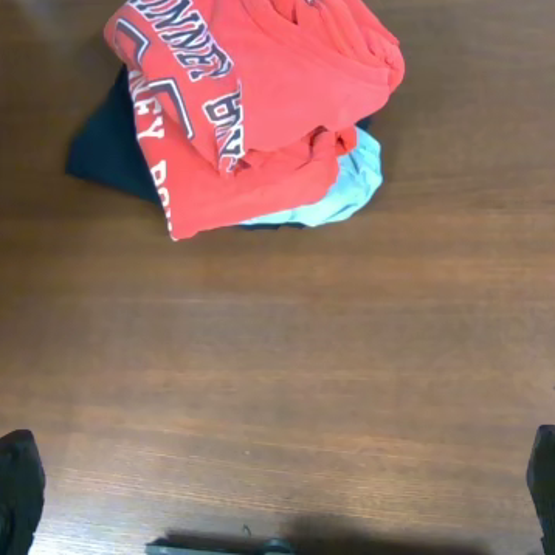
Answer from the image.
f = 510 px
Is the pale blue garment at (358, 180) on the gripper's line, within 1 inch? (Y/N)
N
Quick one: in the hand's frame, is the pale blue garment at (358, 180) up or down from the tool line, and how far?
5.9 cm down
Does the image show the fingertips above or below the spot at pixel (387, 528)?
above
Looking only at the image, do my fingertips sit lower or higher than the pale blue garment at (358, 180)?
lower
